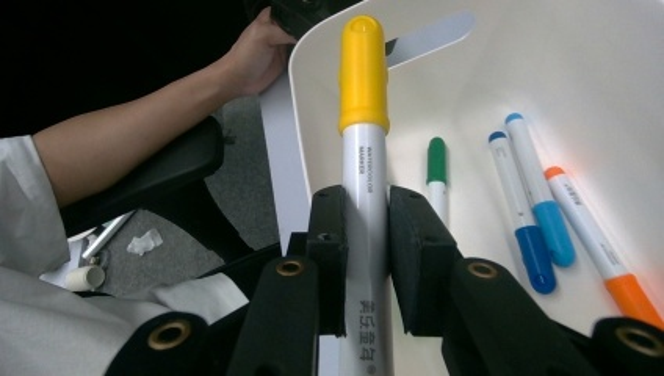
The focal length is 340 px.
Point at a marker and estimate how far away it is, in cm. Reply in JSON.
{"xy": [536, 257], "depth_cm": 23.5}
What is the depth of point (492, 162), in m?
0.286
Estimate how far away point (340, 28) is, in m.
0.227
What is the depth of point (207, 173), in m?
0.384
